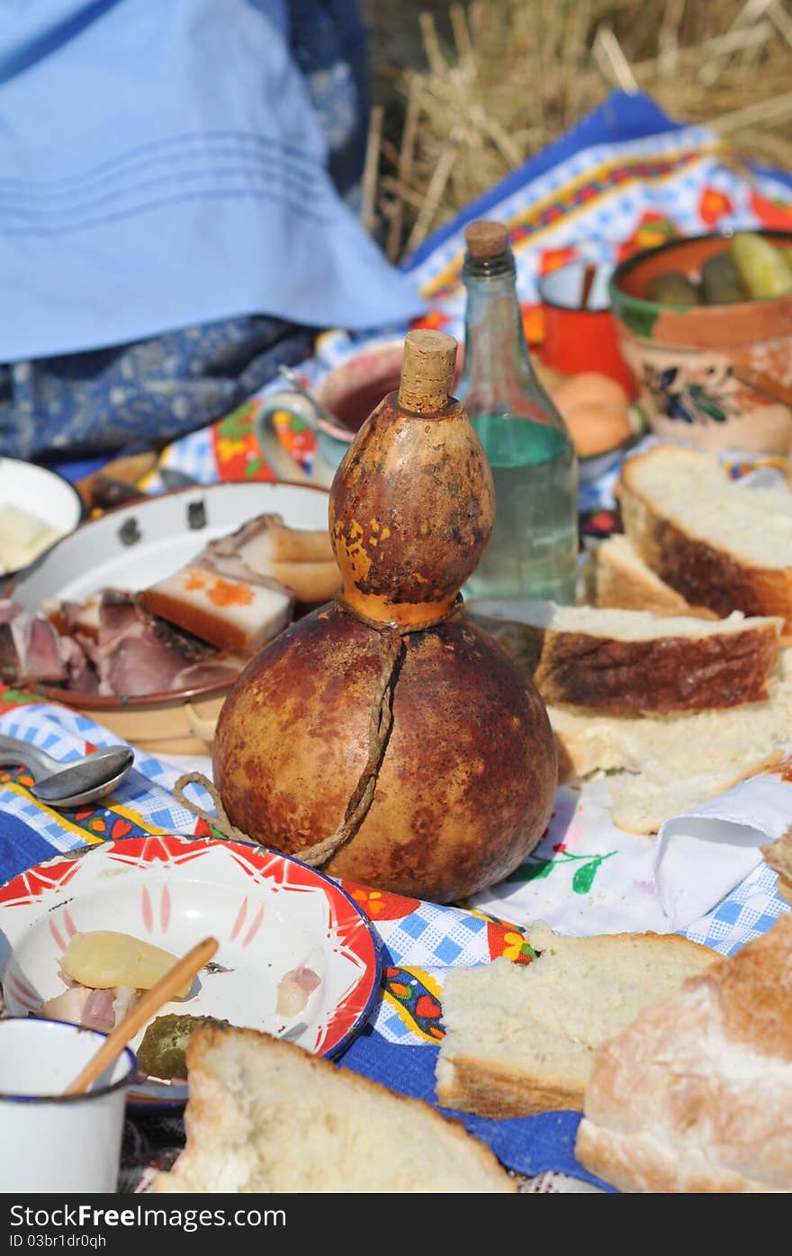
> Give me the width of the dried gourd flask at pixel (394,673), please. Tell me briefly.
14.5 centimetres wide.
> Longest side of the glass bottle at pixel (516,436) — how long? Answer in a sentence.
It's 23.9 centimetres long.
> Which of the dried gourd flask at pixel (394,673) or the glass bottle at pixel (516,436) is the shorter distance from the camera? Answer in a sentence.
That's the dried gourd flask.
